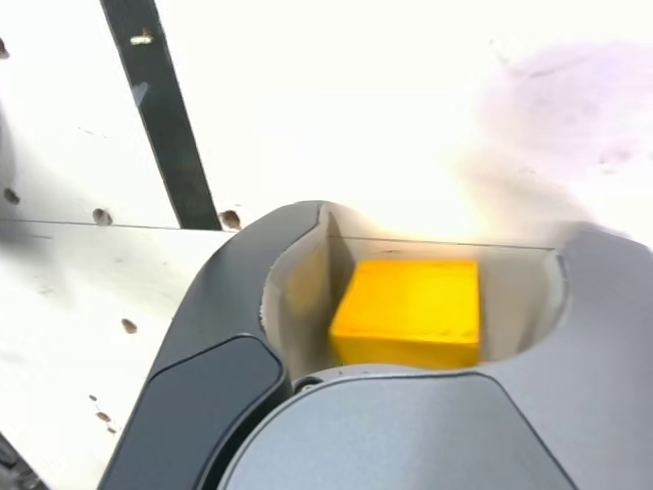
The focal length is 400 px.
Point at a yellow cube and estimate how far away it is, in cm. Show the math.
Pixel: (406, 311)
Endpoints: (336, 314), (479, 314)
Size in pixels = 479 - 336 = 143 px
Physical size ≈ 4.0 cm
Depth = focal length * physical size / size in pixels = 400 * 4.0 / 143 = 11.2 cm
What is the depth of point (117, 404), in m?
0.264
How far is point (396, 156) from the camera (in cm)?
12.1
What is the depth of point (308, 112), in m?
0.121
